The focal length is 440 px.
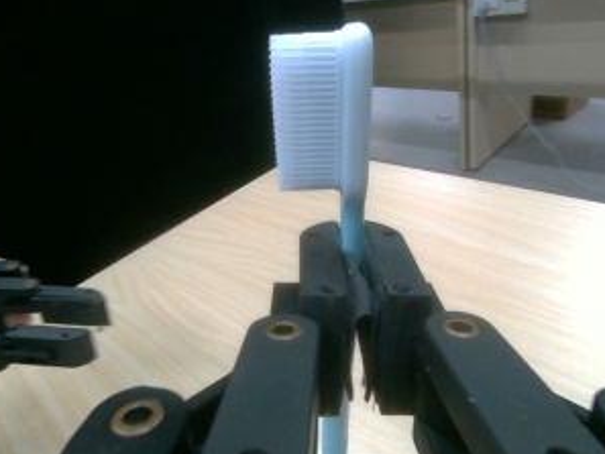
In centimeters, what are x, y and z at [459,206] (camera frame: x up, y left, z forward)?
(2.1, -16.6, 46.6)

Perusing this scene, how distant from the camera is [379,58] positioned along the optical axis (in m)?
1.856

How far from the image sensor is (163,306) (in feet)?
1.399

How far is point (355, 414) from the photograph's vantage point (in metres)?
0.288

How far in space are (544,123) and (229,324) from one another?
2157mm

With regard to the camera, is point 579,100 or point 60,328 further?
point 579,100

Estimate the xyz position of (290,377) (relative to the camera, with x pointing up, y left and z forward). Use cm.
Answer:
(-2.0, 0.2, 6.0)

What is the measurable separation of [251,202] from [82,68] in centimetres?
75.7

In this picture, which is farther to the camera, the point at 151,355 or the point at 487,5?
the point at 487,5

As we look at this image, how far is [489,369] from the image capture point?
0.198ft

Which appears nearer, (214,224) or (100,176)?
(214,224)

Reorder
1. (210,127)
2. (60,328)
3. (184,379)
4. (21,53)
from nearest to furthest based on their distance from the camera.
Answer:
(60,328), (184,379), (21,53), (210,127)

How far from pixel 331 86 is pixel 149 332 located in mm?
364

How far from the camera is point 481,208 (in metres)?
0.455

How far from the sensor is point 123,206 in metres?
1.214

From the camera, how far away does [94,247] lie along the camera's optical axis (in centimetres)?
118.2

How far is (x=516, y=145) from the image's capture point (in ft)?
6.419

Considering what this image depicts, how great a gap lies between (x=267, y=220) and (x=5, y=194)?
0.802m

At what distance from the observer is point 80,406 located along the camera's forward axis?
342 mm

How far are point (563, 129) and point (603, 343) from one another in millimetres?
2041

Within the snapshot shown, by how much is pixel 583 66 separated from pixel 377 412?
1.524m

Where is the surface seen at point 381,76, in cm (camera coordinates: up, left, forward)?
(64.8, -34.2, 190.0)

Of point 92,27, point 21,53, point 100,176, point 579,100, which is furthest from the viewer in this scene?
point 579,100
